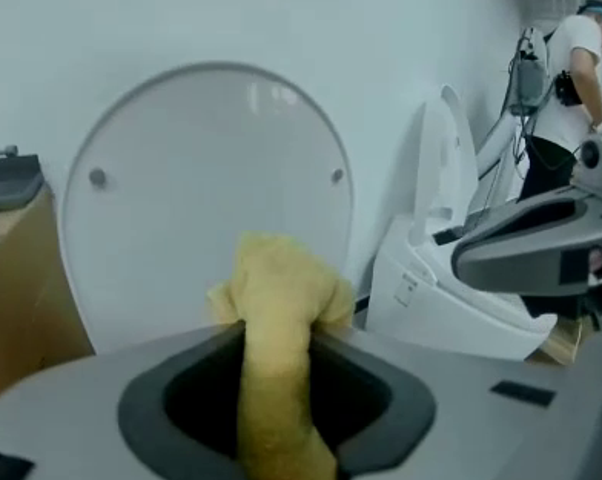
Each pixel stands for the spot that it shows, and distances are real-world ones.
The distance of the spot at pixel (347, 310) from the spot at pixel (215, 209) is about 6 inches.
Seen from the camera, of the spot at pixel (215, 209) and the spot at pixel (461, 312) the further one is the spot at pixel (461, 312).
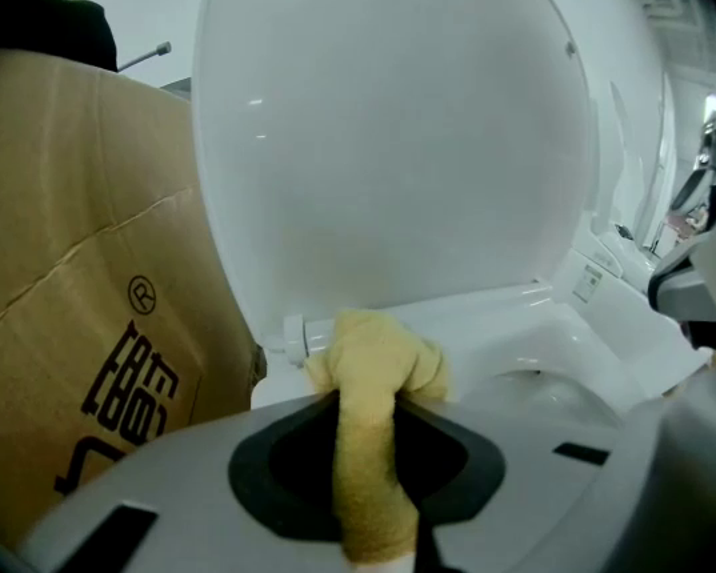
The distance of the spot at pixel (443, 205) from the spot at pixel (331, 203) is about 3 inches.
